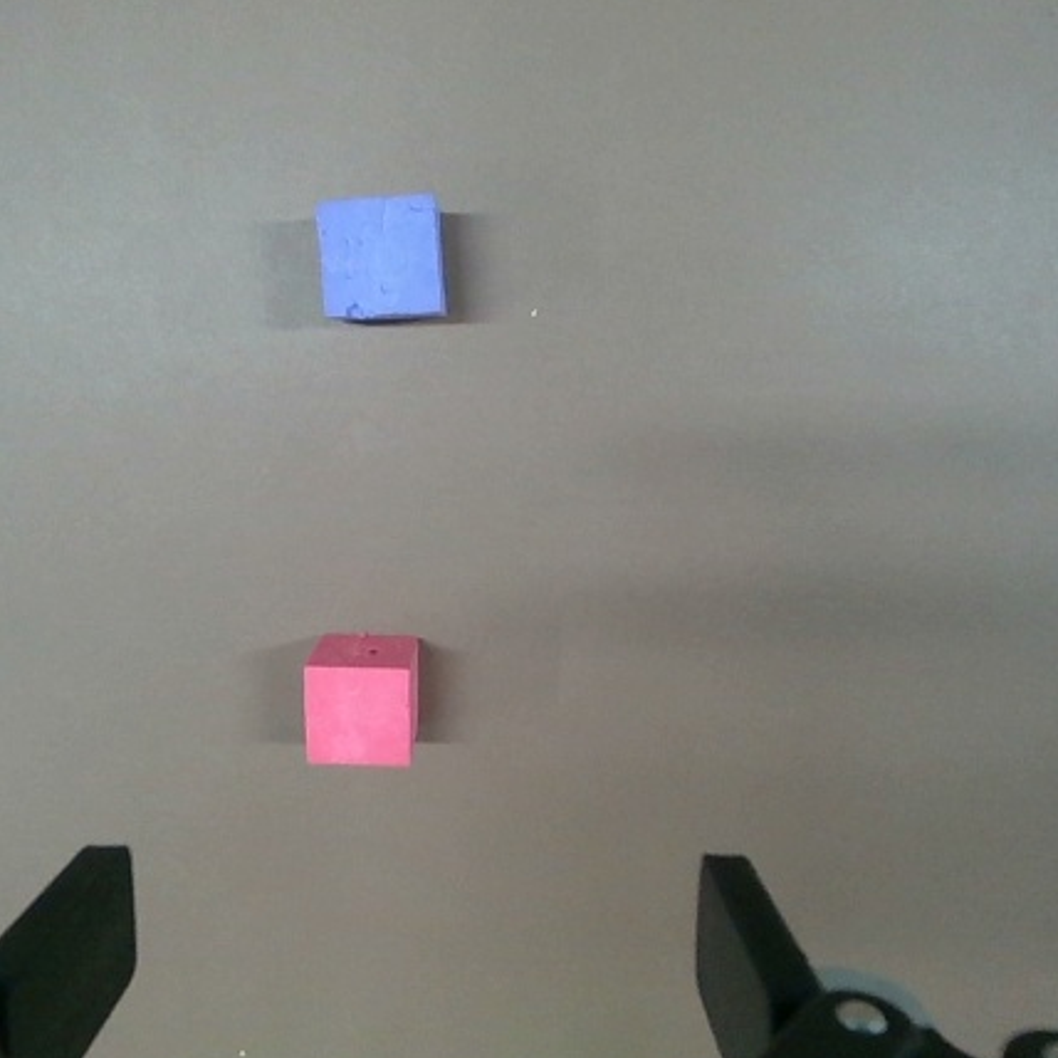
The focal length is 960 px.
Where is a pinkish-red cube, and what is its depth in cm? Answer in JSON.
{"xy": [362, 678], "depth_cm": 53.9}
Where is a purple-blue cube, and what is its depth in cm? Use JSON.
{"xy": [379, 241], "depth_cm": 49.1}
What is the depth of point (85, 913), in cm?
13.1
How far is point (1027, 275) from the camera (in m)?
0.55
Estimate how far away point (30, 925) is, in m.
0.12
